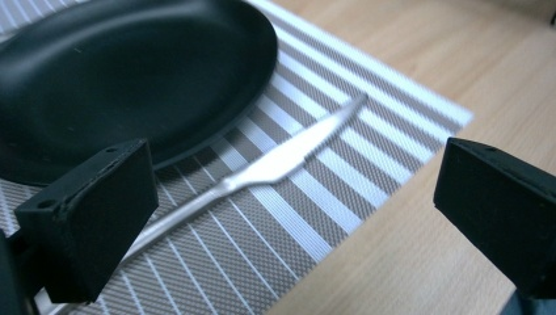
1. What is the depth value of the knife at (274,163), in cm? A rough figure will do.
The knife at (274,163) sits about 17 cm away.
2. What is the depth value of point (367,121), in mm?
Looks like 193 mm.
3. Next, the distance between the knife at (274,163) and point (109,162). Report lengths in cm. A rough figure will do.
I'd say 11 cm.
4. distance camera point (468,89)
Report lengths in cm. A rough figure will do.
The camera is 21 cm from point (468,89).
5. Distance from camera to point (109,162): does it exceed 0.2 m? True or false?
False.
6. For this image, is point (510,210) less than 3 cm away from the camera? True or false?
False.
